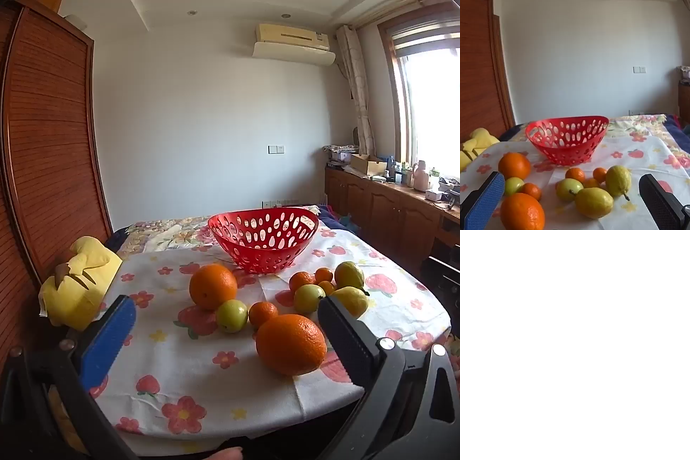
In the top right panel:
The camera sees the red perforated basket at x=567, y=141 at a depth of 56.6 cm.
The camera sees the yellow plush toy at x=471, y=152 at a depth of 70.8 cm.
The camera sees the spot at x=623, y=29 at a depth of 188.9 cm.
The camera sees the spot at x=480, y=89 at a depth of 111.5 cm.
